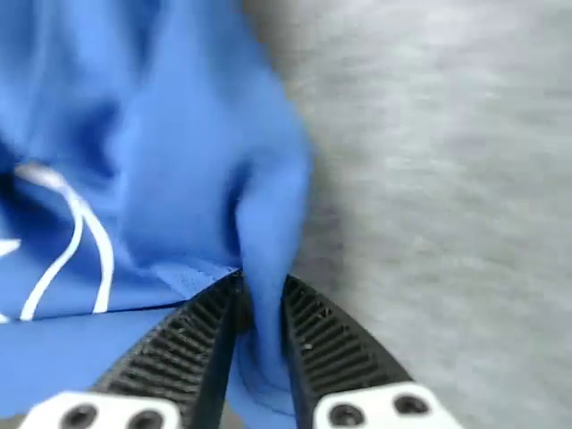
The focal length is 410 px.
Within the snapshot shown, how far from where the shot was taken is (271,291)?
0.397 ft

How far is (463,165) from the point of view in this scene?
144 mm

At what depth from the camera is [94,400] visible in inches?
2.87

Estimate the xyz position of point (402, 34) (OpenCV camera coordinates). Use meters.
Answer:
(0.044, -0.062, 0.143)

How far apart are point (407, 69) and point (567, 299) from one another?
9.9 centimetres

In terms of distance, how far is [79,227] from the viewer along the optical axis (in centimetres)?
15.6

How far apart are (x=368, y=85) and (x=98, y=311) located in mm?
130

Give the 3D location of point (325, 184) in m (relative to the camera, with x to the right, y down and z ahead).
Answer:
(0.018, -0.010, 0.150)

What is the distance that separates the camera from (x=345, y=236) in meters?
0.151

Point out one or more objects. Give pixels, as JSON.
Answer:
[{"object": "blue shirt", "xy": [161, 161]}]

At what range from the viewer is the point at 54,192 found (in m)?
0.156

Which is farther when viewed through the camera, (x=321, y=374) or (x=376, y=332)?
(x=376, y=332)

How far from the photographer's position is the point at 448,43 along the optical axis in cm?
14.1

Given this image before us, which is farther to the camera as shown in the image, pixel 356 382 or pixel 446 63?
pixel 446 63

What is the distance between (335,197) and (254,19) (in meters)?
0.071

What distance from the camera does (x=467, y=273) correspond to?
0.482ft
